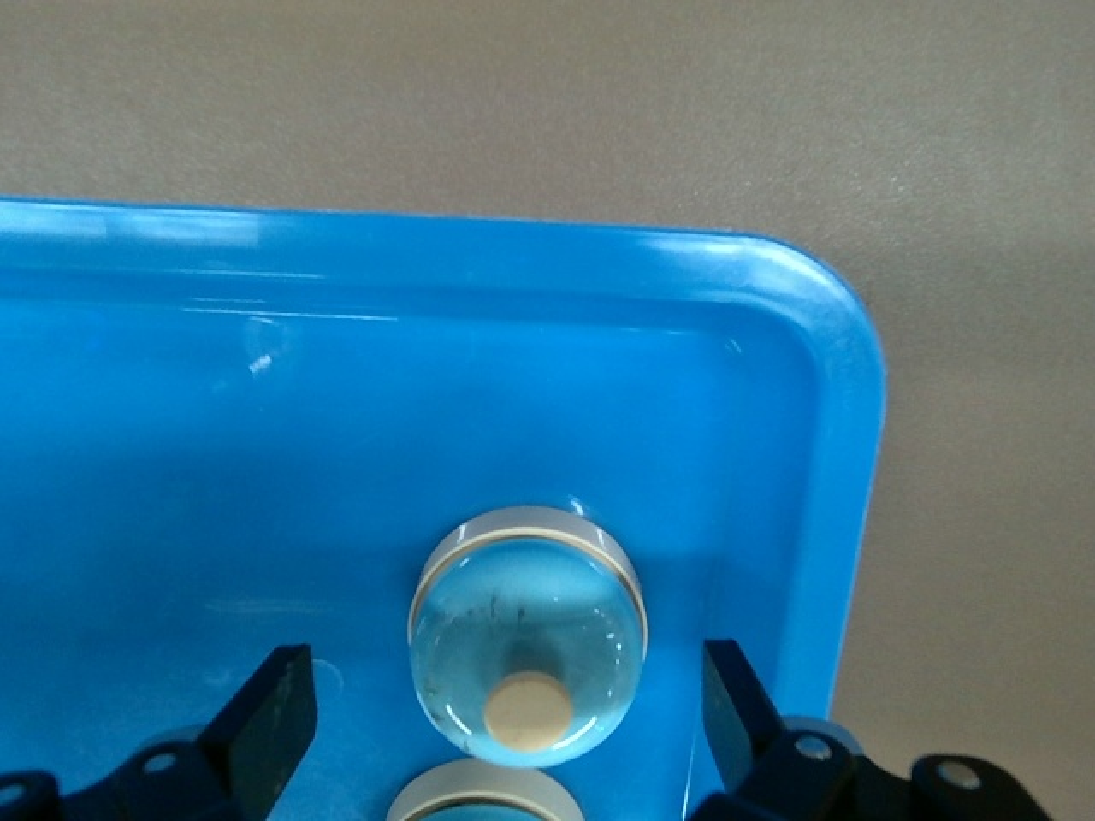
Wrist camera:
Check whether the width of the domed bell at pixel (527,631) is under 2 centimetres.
no
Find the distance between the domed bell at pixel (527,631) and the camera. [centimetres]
Looks like 15.1 centimetres.
